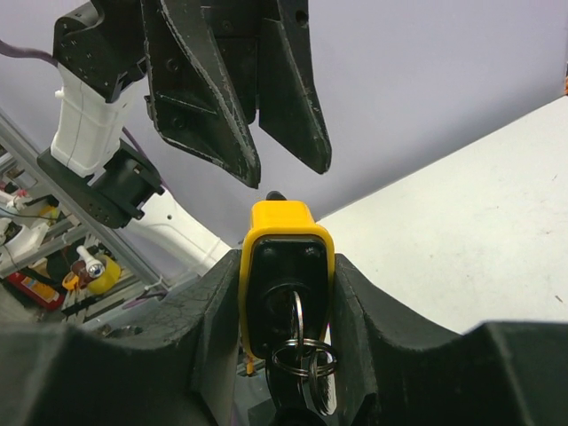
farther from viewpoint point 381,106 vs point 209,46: Point 381,106.
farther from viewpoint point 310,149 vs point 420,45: Point 420,45.
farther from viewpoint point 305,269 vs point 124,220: Point 124,220.
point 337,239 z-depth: 0.789 m.
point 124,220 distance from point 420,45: 0.618 m.
